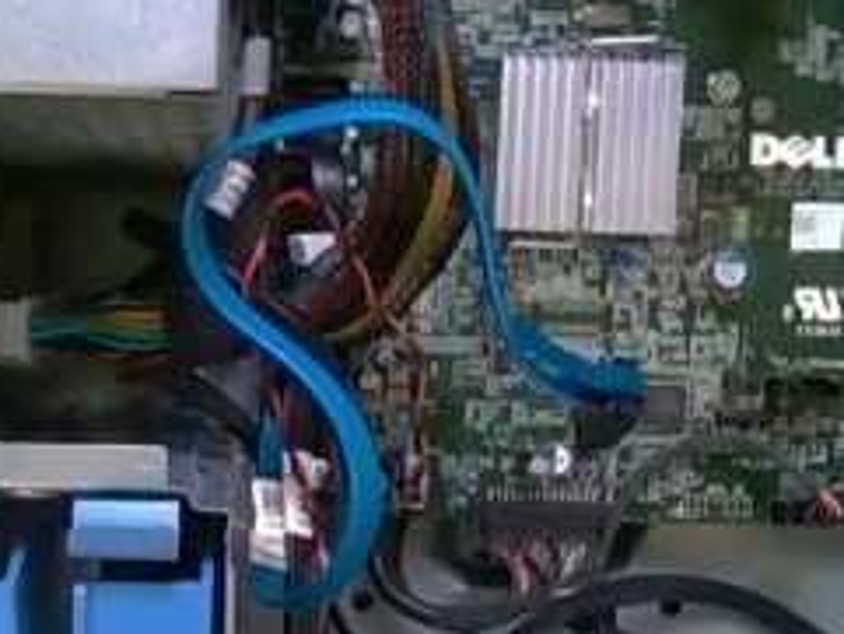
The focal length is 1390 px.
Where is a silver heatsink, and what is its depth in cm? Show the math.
Position in the image: (586, 138)
Edges: (590, 43), (590, 232)
Size in pixels = 232 - 43 = 189 px
Actual size ~ 4.5 cm
Depth = focal length * actual size / size in pixels = 1390 * 4.5 / 189 = 33.1 cm
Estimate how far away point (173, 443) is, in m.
0.234
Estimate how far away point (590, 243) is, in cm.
33.9
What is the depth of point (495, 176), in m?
0.333
